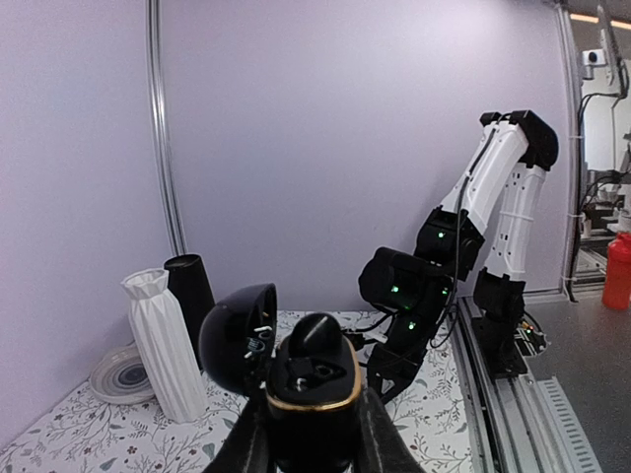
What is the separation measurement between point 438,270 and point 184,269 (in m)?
0.408

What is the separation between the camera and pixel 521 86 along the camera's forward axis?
60.1 cm

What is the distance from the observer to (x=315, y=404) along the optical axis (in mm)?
66

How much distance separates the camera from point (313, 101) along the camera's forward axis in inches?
28.59

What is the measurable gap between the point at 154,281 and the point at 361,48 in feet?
2.057

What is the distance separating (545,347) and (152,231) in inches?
36.73

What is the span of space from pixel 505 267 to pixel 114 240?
2.584ft

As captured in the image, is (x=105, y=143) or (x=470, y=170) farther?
(x=105, y=143)

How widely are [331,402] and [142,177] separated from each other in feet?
2.794

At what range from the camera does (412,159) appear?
706 mm

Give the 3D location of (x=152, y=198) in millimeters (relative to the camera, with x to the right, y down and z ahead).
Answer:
(-421, -89, 815)

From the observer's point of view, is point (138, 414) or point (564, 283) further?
point (564, 283)

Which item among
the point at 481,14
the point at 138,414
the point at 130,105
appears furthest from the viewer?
the point at 130,105

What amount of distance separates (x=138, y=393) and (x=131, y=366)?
108 mm

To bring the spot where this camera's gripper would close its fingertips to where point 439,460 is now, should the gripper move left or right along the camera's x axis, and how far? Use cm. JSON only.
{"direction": "right", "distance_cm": 15.9}

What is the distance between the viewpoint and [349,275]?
0.808 metres

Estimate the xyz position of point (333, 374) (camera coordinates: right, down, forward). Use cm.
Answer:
(0.5, 3.5, 7.7)

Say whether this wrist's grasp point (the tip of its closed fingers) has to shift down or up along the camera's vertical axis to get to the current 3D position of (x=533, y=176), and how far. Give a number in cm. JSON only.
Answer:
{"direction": "up", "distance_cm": 14.1}

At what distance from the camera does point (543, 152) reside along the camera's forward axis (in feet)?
1.422

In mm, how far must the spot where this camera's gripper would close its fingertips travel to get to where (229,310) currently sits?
38

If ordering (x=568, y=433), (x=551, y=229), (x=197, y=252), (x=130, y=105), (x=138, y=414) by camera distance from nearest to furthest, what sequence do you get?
(x=568, y=433) → (x=138, y=414) → (x=551, y=229) → (x=130, y=105) → (x=197, y=252)

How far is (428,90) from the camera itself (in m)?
0.659

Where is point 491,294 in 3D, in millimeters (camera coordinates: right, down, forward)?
(298, 103, 501)

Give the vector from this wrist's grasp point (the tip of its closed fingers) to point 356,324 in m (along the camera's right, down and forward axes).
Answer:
(0.096, 0.151, 0.624)

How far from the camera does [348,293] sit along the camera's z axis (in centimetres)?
81.9

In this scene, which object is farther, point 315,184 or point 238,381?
point 315,184

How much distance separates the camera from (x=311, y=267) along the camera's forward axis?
82.7cm
